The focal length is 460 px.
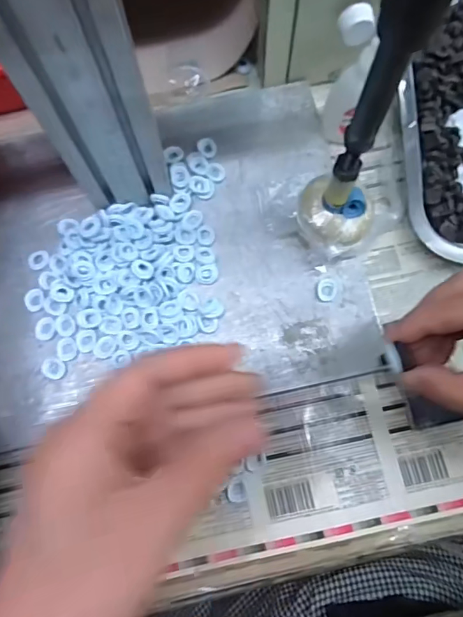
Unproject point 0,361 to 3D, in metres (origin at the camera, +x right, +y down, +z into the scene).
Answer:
(-0.167, 0.039, 0.332)

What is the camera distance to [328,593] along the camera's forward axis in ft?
1.126

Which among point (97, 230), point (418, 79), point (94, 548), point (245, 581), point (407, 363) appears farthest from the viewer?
point (418, 79)

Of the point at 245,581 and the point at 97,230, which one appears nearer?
the point at 245,581

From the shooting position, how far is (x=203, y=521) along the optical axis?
12.34 inches

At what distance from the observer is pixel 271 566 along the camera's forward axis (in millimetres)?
307

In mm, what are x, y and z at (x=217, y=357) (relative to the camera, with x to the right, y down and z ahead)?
(-6, 21, 198)

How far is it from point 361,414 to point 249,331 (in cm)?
10.1

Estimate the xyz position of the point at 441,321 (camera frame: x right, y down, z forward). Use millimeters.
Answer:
(100, 6, 218)

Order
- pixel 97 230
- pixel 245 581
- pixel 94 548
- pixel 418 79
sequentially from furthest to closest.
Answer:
1. pixel 418 79
2. pixel 97 230
3. pixel 245 581
4. pixel 94 548

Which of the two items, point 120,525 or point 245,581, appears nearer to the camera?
point 120,525

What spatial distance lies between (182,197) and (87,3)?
0.171m

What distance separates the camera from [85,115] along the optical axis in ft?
0.819

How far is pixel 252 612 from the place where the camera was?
38.3cm

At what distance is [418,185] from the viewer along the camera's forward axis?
0.353m

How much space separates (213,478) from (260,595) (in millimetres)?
276

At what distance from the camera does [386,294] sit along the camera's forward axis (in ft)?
1.151

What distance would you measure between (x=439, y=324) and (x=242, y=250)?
0.560 ft

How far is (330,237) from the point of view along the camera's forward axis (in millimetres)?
318

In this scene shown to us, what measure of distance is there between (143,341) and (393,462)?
19.6 centimetres

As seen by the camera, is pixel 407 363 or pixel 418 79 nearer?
pixel 407 363

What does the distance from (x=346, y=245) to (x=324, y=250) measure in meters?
0.016

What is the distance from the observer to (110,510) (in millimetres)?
159
